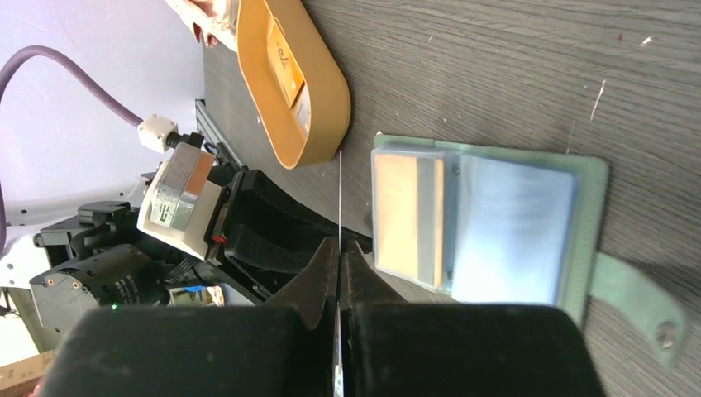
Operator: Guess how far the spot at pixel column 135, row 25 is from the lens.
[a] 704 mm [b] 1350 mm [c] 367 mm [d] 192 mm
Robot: a
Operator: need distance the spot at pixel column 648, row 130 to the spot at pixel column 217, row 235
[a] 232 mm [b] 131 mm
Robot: a
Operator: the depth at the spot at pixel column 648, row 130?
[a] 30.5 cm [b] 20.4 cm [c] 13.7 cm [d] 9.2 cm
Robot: c
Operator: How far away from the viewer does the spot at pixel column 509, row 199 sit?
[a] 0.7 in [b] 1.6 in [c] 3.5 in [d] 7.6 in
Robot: d
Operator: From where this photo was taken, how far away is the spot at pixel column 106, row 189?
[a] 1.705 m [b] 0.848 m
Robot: b
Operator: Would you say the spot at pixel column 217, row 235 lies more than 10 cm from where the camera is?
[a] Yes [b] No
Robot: a
